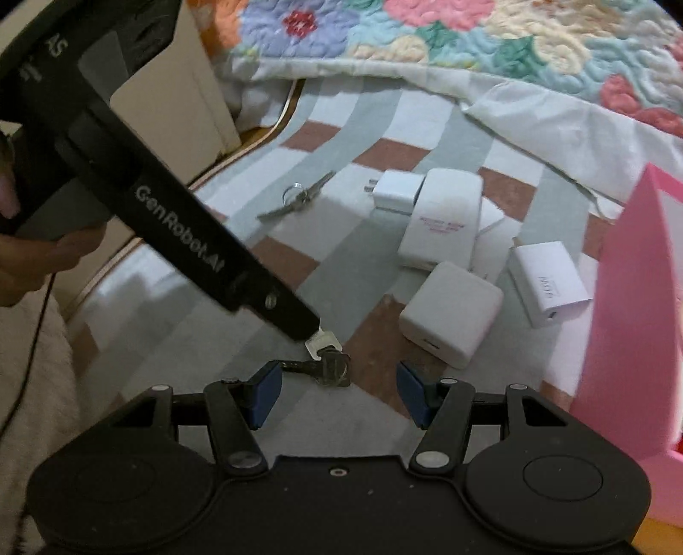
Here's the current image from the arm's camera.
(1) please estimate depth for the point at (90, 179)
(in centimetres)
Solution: 6.0 centimetres
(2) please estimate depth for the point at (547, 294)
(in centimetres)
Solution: 18.2 centimetres
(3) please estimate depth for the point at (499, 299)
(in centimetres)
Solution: 18.8 centimetres
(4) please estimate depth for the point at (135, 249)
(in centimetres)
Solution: 34.3 centimetres
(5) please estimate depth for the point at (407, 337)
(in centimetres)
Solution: 20.9 centimetres
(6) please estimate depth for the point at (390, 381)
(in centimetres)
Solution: 20.0 centimetres
